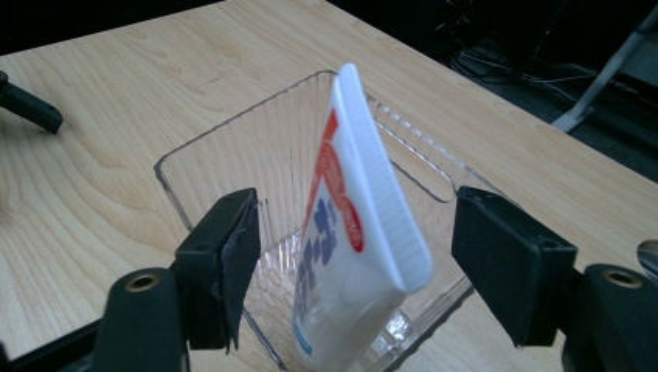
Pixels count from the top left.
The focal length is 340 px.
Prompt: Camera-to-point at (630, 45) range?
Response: Somewhere near 46.1 inches.

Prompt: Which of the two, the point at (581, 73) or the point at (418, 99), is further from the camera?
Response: I think the point at (581, 73).

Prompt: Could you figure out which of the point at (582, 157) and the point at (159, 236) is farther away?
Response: The point at (582, 157) is farther.

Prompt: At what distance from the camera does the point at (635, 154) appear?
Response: 54.0 inches, roughly.

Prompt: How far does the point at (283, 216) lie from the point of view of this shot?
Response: That's 8.4 inches.

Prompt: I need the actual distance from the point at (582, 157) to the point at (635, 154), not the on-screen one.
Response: ~58.1 inches

